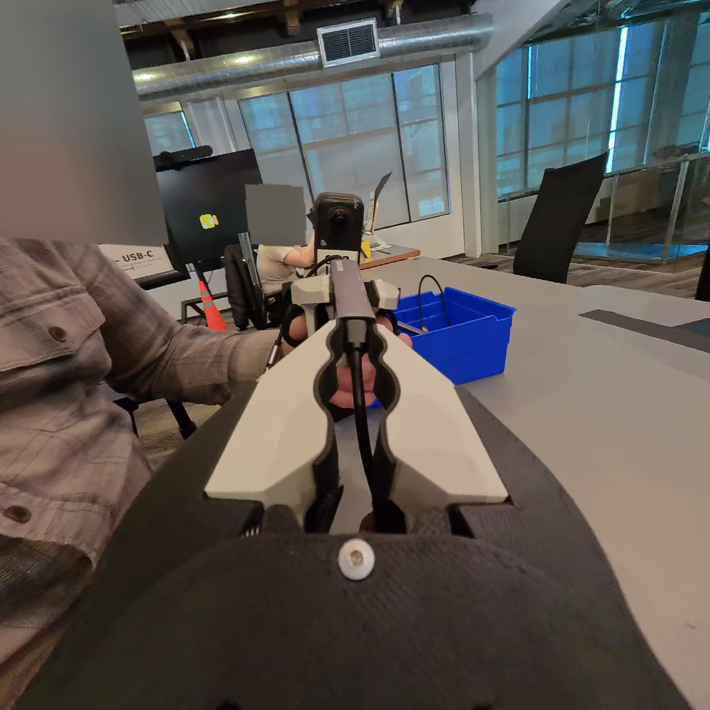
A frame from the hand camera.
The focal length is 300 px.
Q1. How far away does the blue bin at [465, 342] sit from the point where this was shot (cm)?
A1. The camera is 41.7 cm from the blue bin at [465, 342].

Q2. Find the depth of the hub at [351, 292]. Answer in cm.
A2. Maybe 16.3 cm.

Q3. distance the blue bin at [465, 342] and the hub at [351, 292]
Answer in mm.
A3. My estimate is 299 mm.

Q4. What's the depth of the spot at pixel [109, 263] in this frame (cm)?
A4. The depth is 33.5 cm.

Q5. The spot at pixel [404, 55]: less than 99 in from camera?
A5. no

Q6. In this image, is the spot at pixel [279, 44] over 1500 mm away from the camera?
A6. yes

